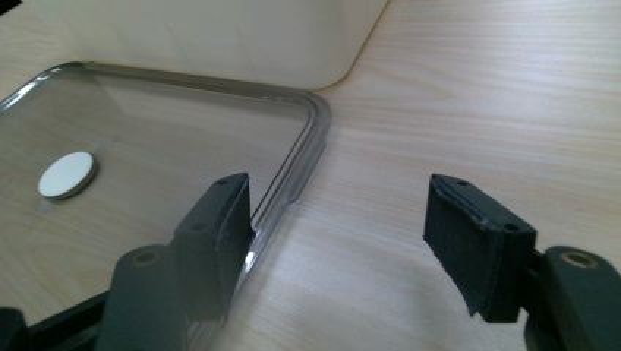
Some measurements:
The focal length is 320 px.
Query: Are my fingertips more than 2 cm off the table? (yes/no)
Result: Yes
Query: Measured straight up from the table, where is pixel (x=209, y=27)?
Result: Approximately 4.6 cm
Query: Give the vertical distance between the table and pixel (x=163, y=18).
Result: Approximately 5.2 cm
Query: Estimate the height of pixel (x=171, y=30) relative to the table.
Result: Approximately 4.3 cm
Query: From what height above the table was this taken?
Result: Approximately 13.3 cm
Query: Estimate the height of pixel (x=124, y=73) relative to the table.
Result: Approximately 0.0 cm
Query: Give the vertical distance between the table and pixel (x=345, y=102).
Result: Approximately 0.0 cm
